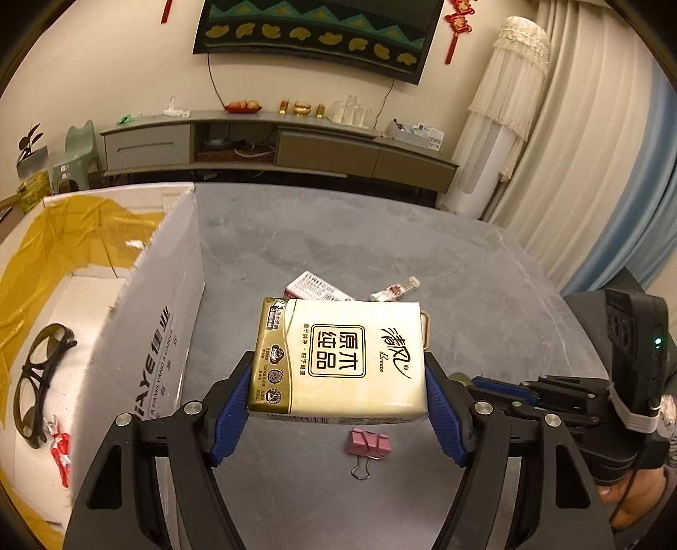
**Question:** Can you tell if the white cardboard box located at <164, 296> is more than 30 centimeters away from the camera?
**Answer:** no

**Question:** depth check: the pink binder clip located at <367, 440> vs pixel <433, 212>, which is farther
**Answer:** pixel <433, 212>

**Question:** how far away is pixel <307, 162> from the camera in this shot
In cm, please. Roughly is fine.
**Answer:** ~132 centimeters

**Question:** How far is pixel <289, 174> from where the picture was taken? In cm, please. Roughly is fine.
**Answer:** ~148 centimeters

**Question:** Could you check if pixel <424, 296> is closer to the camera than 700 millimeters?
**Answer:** yes

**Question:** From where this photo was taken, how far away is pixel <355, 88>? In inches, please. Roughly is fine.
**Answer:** ~52 inches

